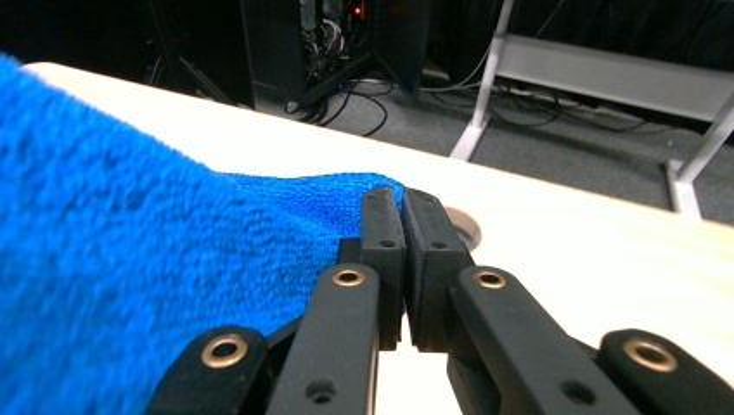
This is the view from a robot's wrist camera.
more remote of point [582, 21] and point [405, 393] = point [582, 21]
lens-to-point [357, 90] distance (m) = 1.80
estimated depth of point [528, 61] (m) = 1.31
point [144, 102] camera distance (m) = 0.40
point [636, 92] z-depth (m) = 1.23
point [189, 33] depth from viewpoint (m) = 1.34
